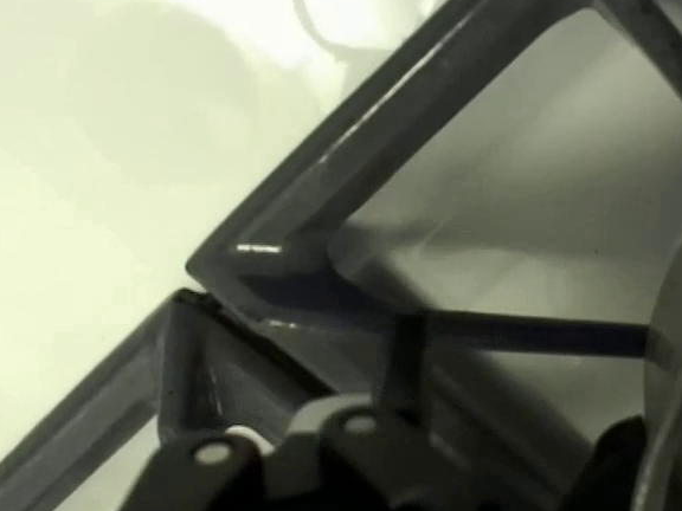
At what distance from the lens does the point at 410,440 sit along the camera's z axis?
0.11 metres

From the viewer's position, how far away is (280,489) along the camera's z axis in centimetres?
11.5

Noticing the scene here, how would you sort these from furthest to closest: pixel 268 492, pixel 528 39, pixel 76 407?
pixel 76 407
pixel 528 39
pixel 268 492

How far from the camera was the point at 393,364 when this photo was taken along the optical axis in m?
0.14

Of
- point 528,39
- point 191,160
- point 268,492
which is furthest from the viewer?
point 191,160

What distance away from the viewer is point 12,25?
0.19m

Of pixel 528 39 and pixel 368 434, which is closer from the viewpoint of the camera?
pixel 368 434

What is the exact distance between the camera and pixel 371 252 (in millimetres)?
215

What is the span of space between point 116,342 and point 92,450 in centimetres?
3.2

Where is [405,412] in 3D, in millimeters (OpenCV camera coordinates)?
(10, 23, 126)

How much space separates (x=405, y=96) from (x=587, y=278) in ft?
0.22

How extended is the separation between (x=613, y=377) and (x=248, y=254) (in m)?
0.10

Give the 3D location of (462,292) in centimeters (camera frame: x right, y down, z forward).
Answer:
(3.1, 1.0, 21.9)

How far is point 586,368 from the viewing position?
0.22 meters

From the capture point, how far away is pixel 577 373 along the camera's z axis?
0.22m

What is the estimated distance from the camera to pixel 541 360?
0.723ft

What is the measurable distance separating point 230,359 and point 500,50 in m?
0.10

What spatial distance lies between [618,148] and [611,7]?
0.05 metres

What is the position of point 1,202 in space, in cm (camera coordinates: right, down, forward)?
(-7.5, -1.2, 21.1)

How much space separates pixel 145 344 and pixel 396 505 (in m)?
0.14

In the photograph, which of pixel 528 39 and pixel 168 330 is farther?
pixel 168 330

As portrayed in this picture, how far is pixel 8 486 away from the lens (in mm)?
242

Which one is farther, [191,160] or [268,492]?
[191,160]
